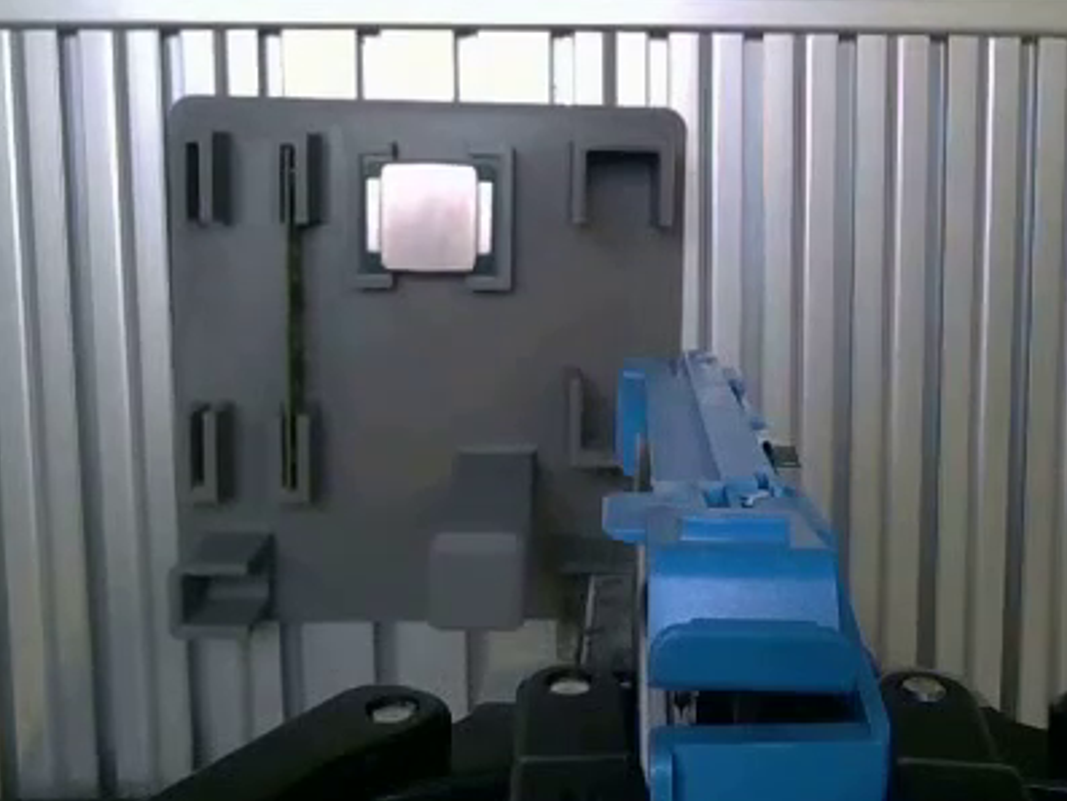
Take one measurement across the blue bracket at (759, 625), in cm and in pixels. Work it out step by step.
Physical span ~ 2.2 cm
Opposite edges: (644, 643), (849, 612)
Apparent span = sqrt((849 - 644)**2 + (643 - 612)**2) = 207 px
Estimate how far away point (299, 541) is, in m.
0.440
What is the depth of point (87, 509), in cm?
44.0
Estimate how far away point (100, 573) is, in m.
0.441
